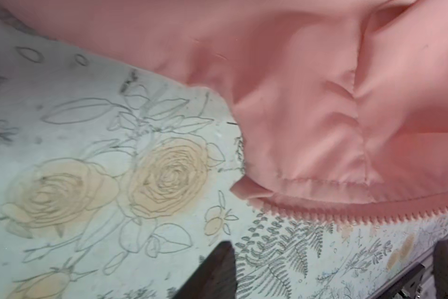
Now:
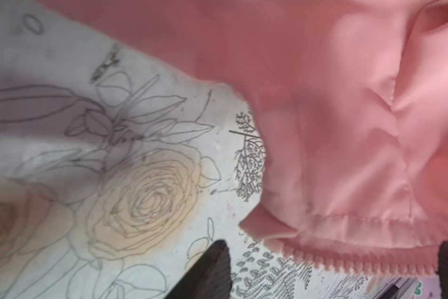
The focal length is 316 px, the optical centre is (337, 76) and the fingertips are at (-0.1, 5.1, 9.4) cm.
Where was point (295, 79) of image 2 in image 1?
[262, 79]
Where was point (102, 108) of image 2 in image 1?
[129, 110]
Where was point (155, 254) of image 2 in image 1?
[179, 216]
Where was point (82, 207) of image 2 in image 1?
[123, 179]
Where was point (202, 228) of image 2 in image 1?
[214, 198]
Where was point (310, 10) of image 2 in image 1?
[271, 25]
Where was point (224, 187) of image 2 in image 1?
[228, 166]
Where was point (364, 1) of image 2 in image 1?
[319, 13]
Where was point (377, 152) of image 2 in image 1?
[333, 130]
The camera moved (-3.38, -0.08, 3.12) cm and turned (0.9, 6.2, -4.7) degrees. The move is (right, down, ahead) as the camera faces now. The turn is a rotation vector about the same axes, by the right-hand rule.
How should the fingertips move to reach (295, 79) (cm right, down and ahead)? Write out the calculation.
In image 1: (262, 79)
Lens distortion: small
With the camera's turn undone = (262, 79) rotated by (-0.9, -6.2, 4.7) degrees = (225, 76)
Disparity in x = 225 − 295 = -70 px
Pixels from centre = 225 − 337 = -112 px
Depth = (focal length × move right − pixels from centre × move ahead) / disparity = (316 × (-3.38) − (-112) × 3.12) / (-70) = (-1068.08 − (-349.44)) / (-70) = -718.64 / (-70) = 10.3 cm
Right of the camera = (x − centre x) × depth / focal length = (295 − 337) × 10.3 / 316 = -1.4 cm
Down from the camera = (y − centre y) × depth / focal length = (79 − 76) × 10.3 / 316 = 0.1 cm
From the fingertips = (right, down, depth) − fingertips = (-1.4, 0.1, 10.3) − (-0.1, 5.1, 9.4) = (-1.3, -5.0, 0.9) cm
Between the fingers? no
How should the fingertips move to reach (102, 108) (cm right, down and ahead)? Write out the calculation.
In image 1: (129, 110)
Lens distortion: small
With the camera's turn undone = (129, 110) rotated by (-0.9, -6.2, 4.7) degrees = (73, 98)
Disparity in x = 73 − 102 = -29 px
Pixels from centre = 73 − 337 = -264 px
Depth = (focal length × move right − pixels from centre × move ahead) / disparity = (316 × (-3.38) − (-264) × 3.12) / (-29) = (-1068.08 − (-823.68)) / (-29) = -244.4 / (-29) = 8.4 cm
Right of the camera = (x − centre x) × depth / focal length = (102 − 337) × 8.4 / 316 = -6.2 cm
Down from the camera = (y − centre y) × depth / focal length = (108 − 76) × 8.4 / 316 = 0.9 cm
From the fingertips = (right, down, depth) − fingertips = (-6.2, 0.9, 8.4) − (-0.1, 5.1, 9.4) = (-6.1, -4.2, -1.0) cm
Between the fingers? no
